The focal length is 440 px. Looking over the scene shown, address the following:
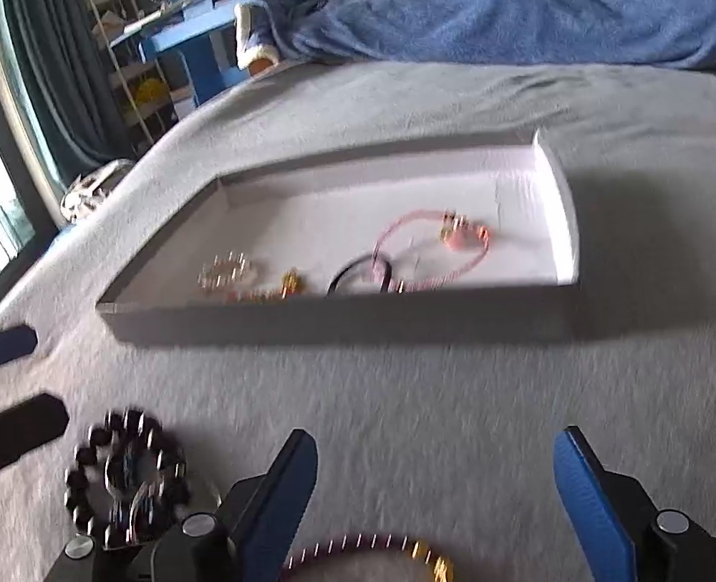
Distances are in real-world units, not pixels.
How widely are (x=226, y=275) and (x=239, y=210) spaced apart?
0.395ft

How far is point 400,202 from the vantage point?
32.6cm

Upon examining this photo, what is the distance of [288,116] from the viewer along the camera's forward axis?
659 millimetres

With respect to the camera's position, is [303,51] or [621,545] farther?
[303,51]

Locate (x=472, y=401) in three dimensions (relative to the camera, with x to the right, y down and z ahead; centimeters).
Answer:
(4.8, 4.6, 17.7)

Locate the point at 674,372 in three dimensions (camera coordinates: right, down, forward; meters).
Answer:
(0.138, 0.034, 0.155)

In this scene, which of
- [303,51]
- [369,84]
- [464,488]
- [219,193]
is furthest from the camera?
[303,51]

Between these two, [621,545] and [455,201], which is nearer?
[621,545]

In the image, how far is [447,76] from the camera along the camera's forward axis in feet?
2.251

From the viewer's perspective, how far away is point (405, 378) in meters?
0.196

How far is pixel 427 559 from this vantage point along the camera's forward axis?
12.8 centimetres

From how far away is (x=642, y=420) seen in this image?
14.3 centimetres

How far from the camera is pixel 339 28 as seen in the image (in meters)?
0.916

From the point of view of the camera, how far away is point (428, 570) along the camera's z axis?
0.411 ft

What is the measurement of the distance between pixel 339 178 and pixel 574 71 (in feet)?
1.750

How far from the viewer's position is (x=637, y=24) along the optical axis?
2.071 ft

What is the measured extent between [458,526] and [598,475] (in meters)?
0.073

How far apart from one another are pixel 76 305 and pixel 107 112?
192.3cm

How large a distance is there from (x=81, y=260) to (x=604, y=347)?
49.9 cm

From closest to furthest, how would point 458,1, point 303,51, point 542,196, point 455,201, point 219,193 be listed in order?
point 542,196, point 455,201, point 219,193, point 458,1, point 303,51

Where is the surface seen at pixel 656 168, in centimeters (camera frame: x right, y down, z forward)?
(24.7, -11.2, 30.2)

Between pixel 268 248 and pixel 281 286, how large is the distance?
58 mm
